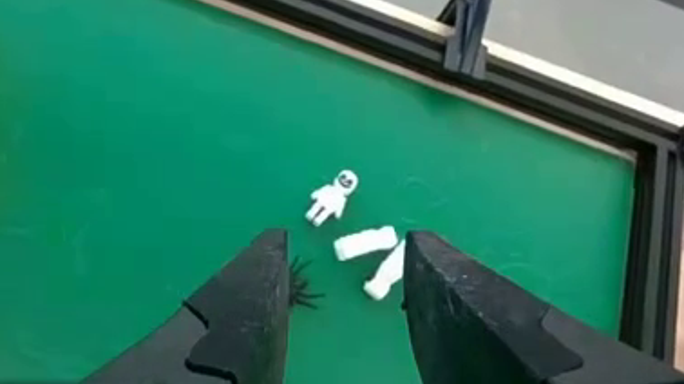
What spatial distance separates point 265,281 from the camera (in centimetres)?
8.2

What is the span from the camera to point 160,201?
310mm

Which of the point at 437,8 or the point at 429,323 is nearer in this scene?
the point at 429,323

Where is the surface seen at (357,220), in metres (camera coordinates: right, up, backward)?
(0.008, -0.015, -0.331)

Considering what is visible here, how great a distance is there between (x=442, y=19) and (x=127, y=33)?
19.7cm

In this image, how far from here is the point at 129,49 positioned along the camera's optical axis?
33.3 cm

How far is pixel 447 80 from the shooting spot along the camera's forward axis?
37.0 cm

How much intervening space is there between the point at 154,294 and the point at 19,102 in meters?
0.131

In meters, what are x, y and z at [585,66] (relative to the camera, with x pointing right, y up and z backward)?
(0.598, 0.312, -1.479)

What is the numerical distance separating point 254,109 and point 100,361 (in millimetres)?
156

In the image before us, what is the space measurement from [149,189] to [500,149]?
0.681 feet

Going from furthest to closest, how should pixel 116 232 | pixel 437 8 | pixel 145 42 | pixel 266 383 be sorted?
1. pixel 437 8
2. pixel 145 42
3. pixel 116 232
4. pixel 266 383

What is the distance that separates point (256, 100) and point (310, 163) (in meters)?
0.049

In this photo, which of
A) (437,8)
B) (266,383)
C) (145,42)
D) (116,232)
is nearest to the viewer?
(266,383)

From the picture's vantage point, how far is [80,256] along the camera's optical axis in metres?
0.293

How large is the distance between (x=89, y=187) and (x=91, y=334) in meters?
0.076

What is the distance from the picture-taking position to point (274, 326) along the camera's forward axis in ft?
0.264

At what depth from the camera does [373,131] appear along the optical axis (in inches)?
13.79

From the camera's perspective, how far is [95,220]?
0.300 meters

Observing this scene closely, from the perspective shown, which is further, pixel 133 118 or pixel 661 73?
pixel 661 73

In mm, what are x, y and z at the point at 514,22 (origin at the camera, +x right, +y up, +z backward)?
(428, 423, -1481)

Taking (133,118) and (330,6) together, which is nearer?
(133,118)

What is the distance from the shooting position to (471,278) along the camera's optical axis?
86 mm
